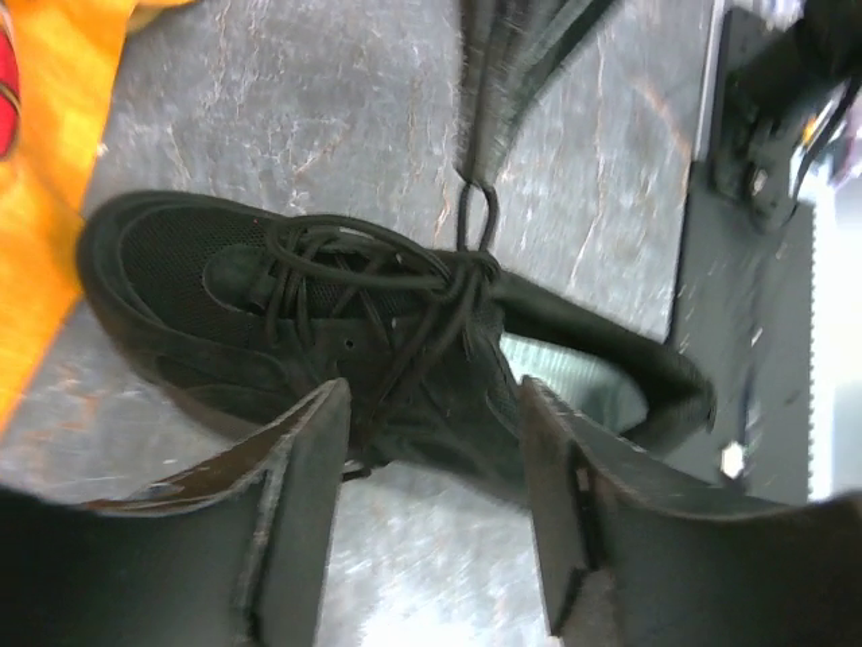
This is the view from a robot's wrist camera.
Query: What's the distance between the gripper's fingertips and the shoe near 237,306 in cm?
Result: 9.8cm
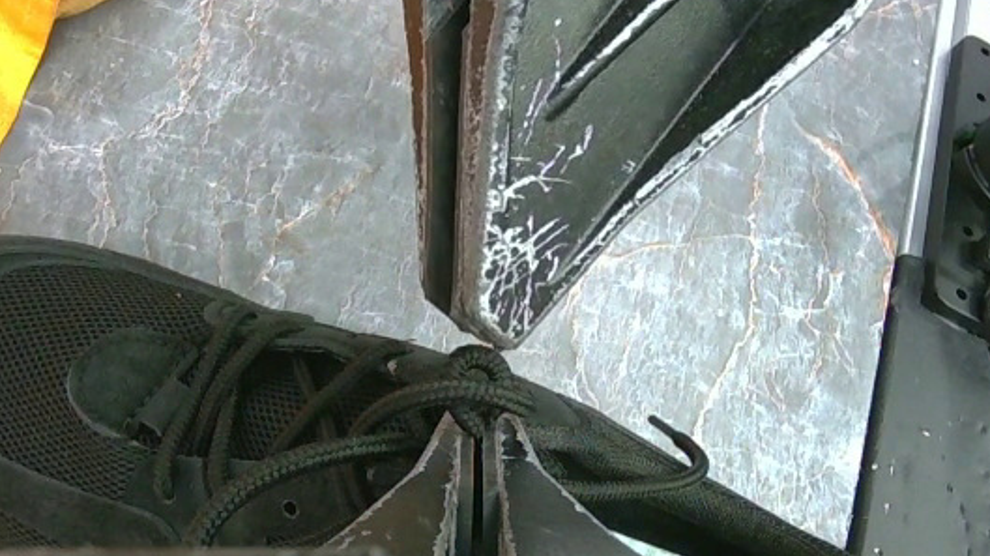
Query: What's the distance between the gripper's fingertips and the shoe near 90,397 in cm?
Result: 9.4cm
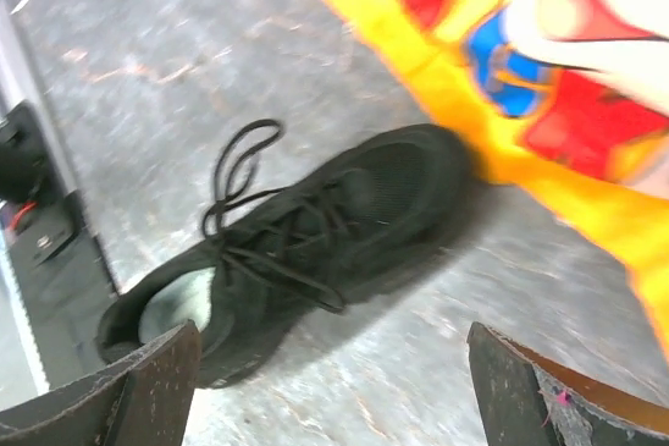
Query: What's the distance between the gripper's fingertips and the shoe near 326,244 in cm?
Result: 14.2cm
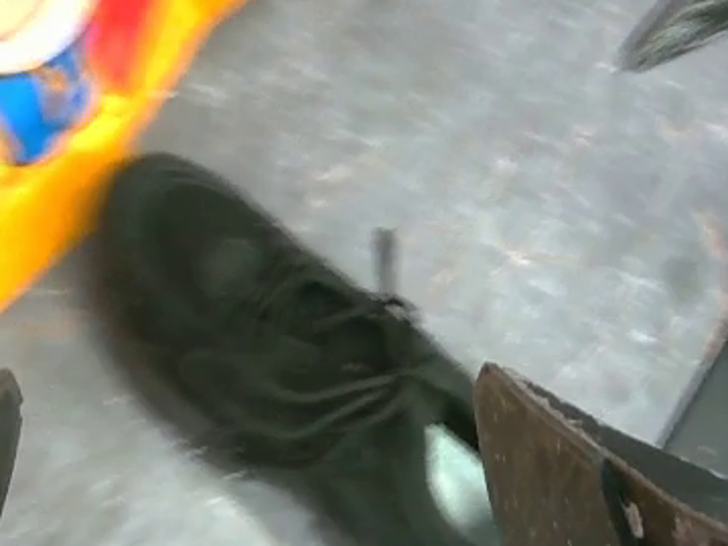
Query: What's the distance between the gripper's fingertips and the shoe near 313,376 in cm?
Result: 19.3cm
